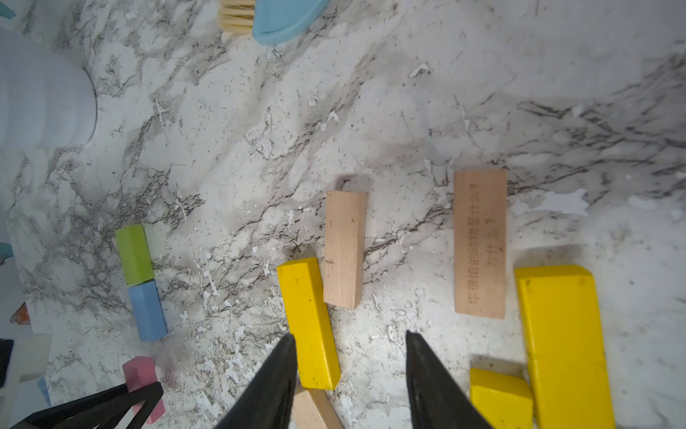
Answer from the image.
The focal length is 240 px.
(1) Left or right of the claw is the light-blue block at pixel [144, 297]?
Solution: My answer: left.
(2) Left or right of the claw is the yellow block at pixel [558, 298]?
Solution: My answer: right.
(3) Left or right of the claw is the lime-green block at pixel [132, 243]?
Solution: My answer: left.
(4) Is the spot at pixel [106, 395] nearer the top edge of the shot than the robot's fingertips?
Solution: No.
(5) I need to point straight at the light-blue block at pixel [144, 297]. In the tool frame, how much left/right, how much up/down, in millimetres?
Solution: The alignment correction needed for the light-blue block at pixel [144, 297] in the end effector's frame is 223 mm left and 108 mm down.
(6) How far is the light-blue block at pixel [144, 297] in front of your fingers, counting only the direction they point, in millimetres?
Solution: Looks like 133 mm.
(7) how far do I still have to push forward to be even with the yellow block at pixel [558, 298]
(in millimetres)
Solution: 27 mm more.
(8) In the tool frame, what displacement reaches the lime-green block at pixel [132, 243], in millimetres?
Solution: Move the gripper 234 mm left, 57 mm down and 156 mm forward.
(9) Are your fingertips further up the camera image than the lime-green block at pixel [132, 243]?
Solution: No.
